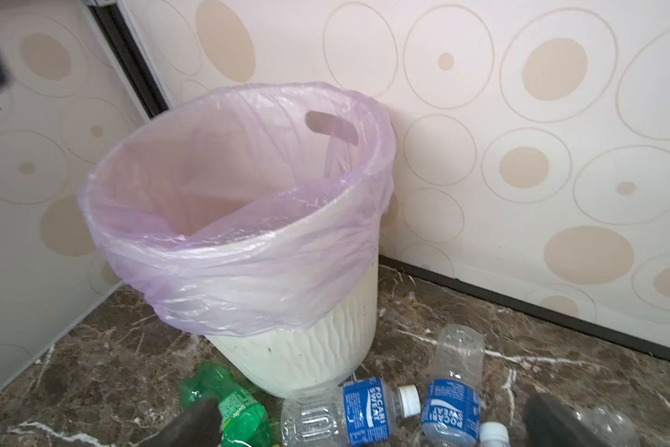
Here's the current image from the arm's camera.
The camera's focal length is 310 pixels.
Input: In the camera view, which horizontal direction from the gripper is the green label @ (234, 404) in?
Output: Left.
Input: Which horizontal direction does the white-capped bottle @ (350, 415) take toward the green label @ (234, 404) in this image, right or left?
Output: Left.
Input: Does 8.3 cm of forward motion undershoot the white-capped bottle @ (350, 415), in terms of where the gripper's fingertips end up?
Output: Yep.
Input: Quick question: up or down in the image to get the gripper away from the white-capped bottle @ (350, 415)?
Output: Up.
